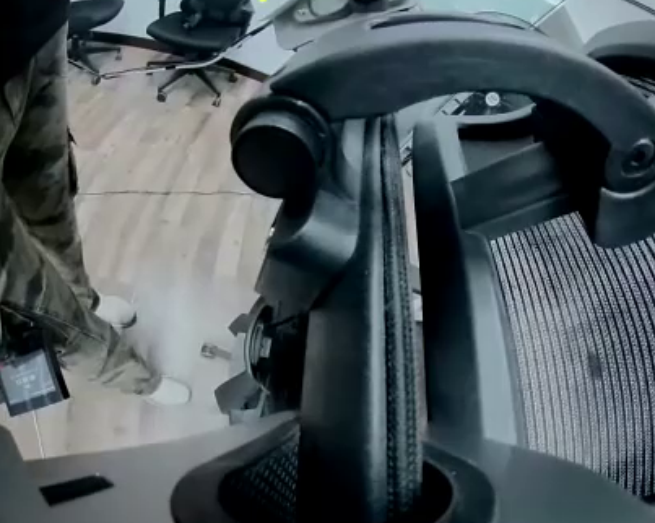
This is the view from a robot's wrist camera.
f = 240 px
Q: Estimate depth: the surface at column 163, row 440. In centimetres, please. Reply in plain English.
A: The depth of the surface at column 163, row 440 is 64.0 cm.
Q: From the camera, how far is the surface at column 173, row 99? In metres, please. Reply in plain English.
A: Relative to the camera, the surface at column 173, row 99 sits at a depth of 1.318 m.
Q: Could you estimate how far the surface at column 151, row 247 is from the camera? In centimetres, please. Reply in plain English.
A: The camera sees the surface at column 151, row 247 at a depth of 93.3 cm.
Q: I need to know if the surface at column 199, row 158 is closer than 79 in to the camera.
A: Yep.
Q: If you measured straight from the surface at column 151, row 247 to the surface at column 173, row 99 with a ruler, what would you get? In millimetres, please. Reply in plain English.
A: Going straight from the surface at column 151, row 247 to the surface at column 173, row 99 covers 1094 mm.
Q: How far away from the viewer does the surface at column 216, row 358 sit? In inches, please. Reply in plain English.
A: The range from the camera to the surface at column 216, row 358 is 34.7 in.
